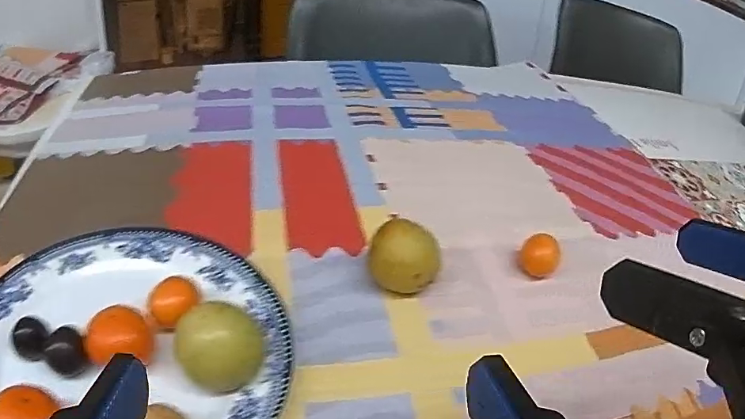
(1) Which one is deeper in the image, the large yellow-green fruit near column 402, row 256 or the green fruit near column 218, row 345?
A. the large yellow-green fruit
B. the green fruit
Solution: A
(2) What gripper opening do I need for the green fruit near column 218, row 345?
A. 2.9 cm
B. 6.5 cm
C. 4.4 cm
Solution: C
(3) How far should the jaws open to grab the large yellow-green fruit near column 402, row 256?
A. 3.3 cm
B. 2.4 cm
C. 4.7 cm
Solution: C
